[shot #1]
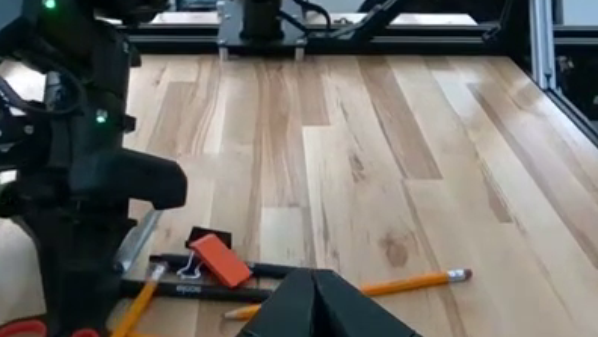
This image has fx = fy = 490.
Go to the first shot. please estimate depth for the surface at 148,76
approximately 64.6 centimeters

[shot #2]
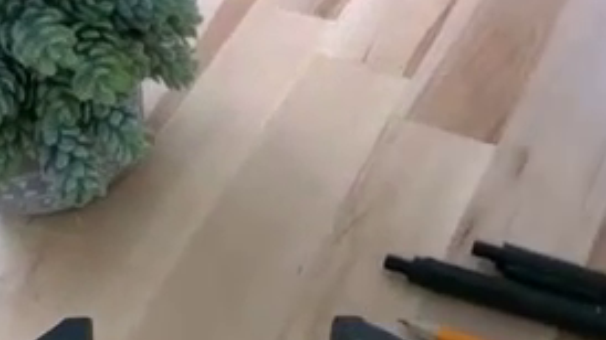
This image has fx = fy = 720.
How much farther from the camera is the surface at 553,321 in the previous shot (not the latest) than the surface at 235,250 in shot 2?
5.8 centimeters

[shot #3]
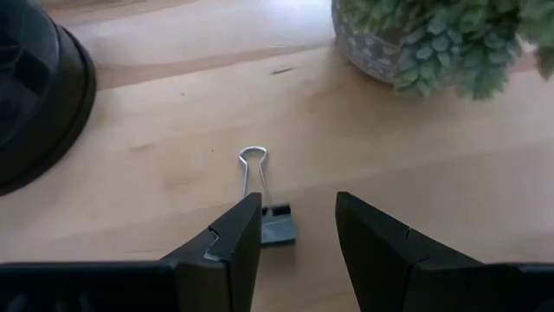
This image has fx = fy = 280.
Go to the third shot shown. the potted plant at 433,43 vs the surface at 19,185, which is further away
the surface at 19,185

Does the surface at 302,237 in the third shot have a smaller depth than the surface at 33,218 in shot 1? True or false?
true

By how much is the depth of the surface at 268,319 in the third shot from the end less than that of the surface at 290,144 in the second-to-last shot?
23.5 centimeters

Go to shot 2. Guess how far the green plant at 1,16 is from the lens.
approximately 21.4 centimeters

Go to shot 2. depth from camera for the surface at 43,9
approximately 21.3 centimeters

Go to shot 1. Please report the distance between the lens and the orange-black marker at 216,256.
approximately 35.7 centimeters

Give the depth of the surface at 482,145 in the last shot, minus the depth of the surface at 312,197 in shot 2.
-14.1 centimeters

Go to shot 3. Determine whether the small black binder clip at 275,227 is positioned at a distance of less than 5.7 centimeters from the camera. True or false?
false

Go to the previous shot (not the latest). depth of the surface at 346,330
approximately 10.3 centimeters

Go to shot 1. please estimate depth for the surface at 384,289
approximately 35.5 centimeters

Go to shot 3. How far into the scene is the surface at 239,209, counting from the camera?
approximately 8.9 centimeters

